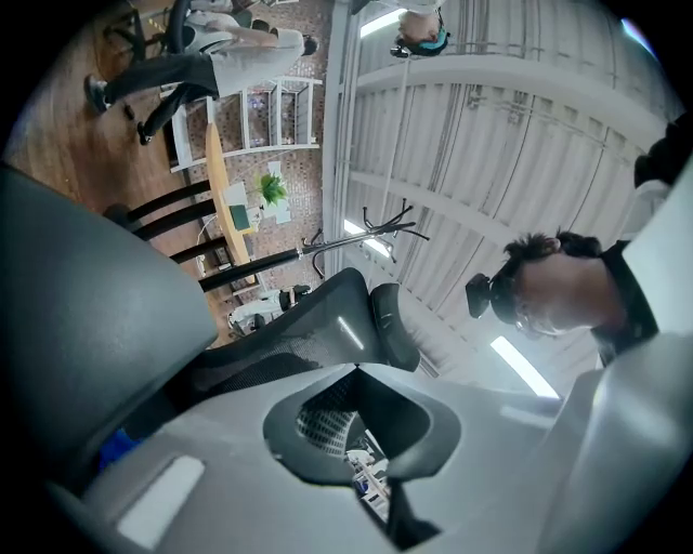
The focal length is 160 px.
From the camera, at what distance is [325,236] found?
3446 mm

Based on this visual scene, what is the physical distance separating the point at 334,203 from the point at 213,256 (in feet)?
7.870

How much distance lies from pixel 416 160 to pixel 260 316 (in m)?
3.026

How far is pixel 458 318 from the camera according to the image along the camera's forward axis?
207.6 cm

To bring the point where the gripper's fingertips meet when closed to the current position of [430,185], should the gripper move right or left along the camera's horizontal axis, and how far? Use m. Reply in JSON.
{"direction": "right", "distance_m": 1.019}

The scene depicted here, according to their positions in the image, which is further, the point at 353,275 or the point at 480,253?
the point at 480,253

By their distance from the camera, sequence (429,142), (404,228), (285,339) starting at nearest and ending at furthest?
(285,339), (404,228), (429,142)

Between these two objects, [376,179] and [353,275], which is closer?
[353,275]

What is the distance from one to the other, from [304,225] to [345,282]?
305.5 cm

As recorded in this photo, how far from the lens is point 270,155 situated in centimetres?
212.6

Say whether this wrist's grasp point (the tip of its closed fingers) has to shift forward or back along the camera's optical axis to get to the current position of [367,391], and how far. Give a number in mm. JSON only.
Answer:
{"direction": "back", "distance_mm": 23}

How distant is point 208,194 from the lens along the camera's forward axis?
1.824 metres

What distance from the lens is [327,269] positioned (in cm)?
398.0

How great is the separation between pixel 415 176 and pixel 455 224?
84.1 cm

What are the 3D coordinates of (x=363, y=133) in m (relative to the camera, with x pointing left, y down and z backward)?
(-0.232, -2.496, -2.242)

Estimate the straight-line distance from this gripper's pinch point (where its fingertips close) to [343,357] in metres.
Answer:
0.331

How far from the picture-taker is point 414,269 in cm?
250.9

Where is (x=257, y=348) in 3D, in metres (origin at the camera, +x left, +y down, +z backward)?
(0.169, 0.128, -0.263)

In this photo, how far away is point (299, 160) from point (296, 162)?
0.069m

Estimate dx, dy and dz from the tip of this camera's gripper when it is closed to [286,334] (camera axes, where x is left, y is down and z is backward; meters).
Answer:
(0.135, 0.059, -0.197)

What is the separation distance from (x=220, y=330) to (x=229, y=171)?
2366 mm

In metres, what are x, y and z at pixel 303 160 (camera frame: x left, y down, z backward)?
(0.807, -2.089, -2.447)

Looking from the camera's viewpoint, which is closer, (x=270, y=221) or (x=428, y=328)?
(x=428, y=328)

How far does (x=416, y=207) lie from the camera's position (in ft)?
6.851

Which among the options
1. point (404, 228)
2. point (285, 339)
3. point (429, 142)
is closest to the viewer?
point (285, 339)

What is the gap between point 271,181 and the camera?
2.029 ft

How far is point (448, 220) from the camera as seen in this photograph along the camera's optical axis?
1781 mm
